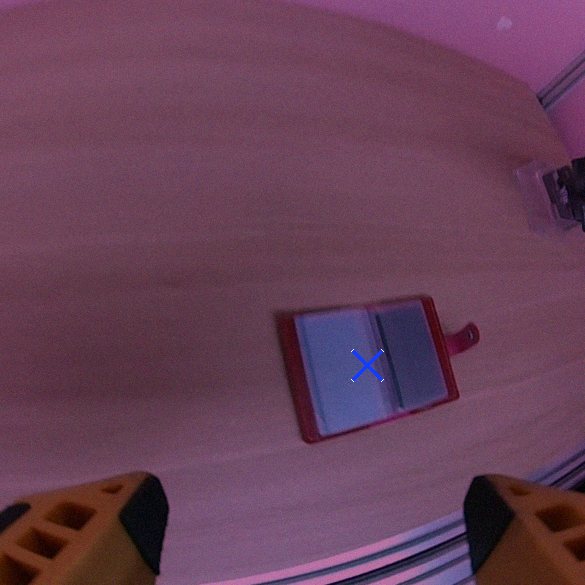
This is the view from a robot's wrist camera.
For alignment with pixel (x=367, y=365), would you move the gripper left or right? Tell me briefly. The side of the gripper that pixel (x=367, y=365) is on is the right.
